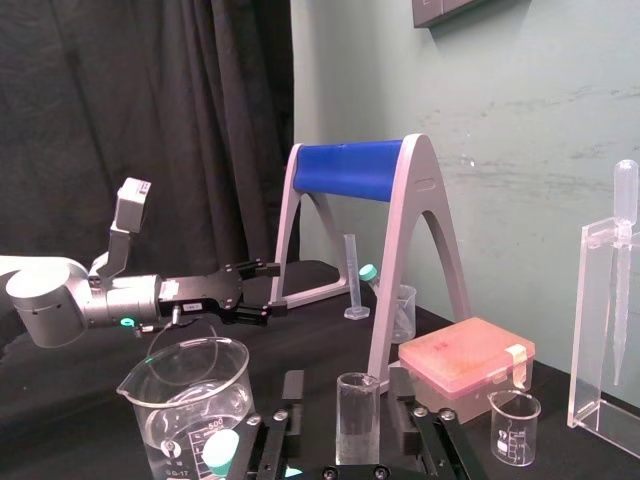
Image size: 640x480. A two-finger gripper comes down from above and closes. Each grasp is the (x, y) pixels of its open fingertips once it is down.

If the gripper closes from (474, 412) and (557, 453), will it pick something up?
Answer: Yes

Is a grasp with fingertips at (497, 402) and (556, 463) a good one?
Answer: Yes

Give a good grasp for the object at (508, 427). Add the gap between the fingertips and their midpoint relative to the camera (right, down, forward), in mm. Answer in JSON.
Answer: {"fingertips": [[474, 424], [554, 440]], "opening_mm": 62, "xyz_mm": [164, 161, 338]}

